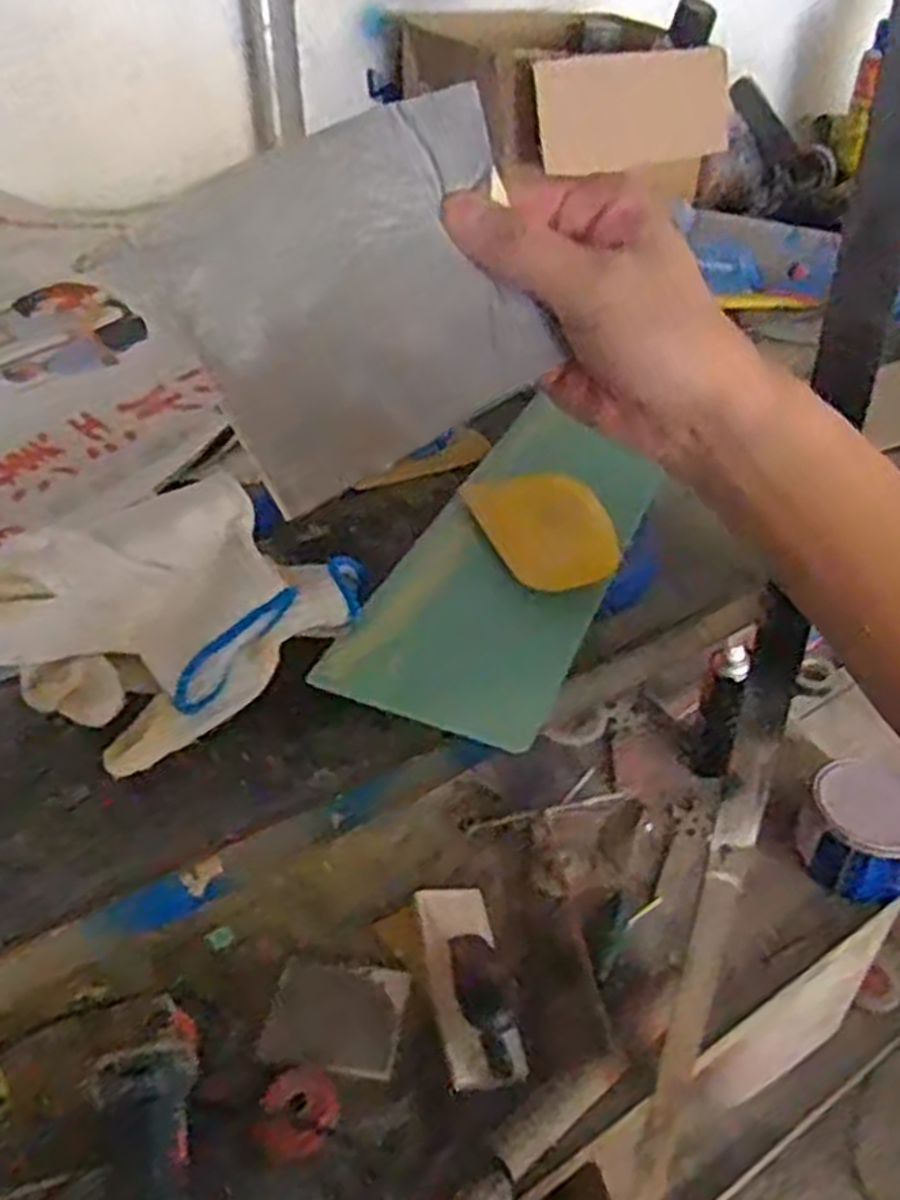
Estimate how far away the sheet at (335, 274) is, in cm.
30.5
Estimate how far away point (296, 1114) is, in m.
0.791
